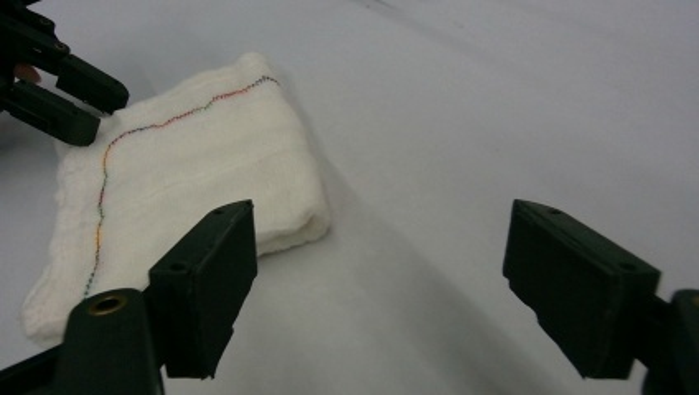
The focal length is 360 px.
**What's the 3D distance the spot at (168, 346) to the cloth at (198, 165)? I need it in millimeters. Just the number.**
129

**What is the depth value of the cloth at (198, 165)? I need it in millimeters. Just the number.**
182

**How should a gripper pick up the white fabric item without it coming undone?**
Grip all of its layers together at one edge and lift slowly so it stays folded.

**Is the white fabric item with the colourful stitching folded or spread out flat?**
It is folded into a compact, layered shape.

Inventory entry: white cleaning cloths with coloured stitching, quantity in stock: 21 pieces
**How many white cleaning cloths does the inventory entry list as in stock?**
The entry lists 21 pieces in stock.

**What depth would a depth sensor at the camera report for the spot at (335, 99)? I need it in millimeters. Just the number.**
222

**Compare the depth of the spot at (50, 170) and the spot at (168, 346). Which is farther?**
spot at (50, 170)

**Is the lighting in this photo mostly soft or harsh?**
Soft

